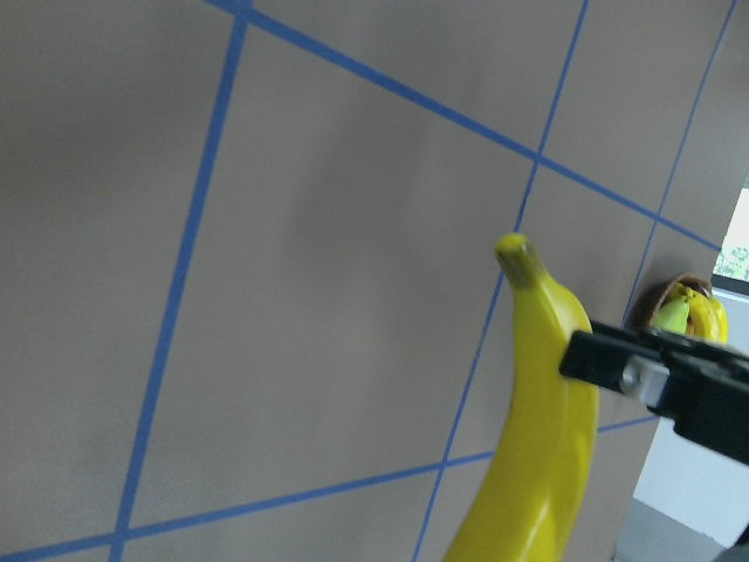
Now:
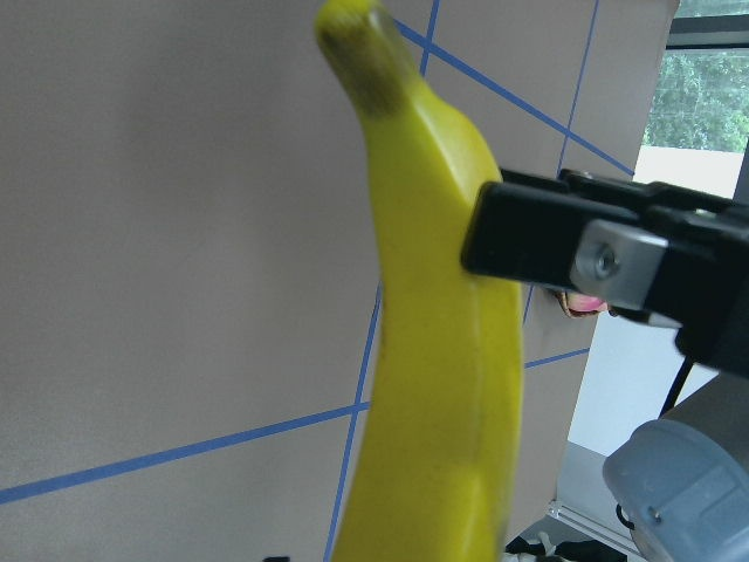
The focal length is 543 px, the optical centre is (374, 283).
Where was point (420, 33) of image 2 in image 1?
[532, 149]
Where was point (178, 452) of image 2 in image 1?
[305, 495]
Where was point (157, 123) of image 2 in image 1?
[327, 243]
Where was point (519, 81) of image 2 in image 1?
[616, 178]
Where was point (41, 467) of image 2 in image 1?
[213, 502]
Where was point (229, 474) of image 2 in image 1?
[339, 515]
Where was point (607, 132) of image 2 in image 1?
[697, 214]
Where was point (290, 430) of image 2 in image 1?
[389, 481]
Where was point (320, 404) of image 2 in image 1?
[415, 460]
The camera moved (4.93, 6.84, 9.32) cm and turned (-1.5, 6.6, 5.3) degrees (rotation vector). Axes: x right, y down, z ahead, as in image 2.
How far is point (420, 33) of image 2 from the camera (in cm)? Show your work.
Match in image 1: (532, 149)
Lens distortion: small
With the camera's turn undone = (532, 149) rotated by (1.5, -6.6, -5.3) degrees = (454, 126)
Parallax in y = 126 − 33 = 93 px
Pixels from centre = 126 − 283 = -157 px
Depth = (focal length × move down − pixels from centre × move ahead) / parallax = (543 × 6.84 − (-157) × 9.32) / 93 = (3714.12 − (-1463.24)) / 93 = 5177.36 / 93 = 55.7 cm
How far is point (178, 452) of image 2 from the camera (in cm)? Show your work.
Match in image 1: (305, 495)
Lens distortion: small
With the camera's turn undone = (305, 495) rotated by (1.5, -6.6, -5.3) degrees = (261, 491)
Parallax in x = 261 − 178 = 83 px
Pixels from centre = 261 − 374 = -113 px
Depth = (focal length × move right − pixels from centre × move ahead) / parallax = (543 × 4.93 − (-113) × 9.32) / 83 = (2676.99 − (-1053.16)) / 83 = 3730.15 / 83 = 44.9 cm
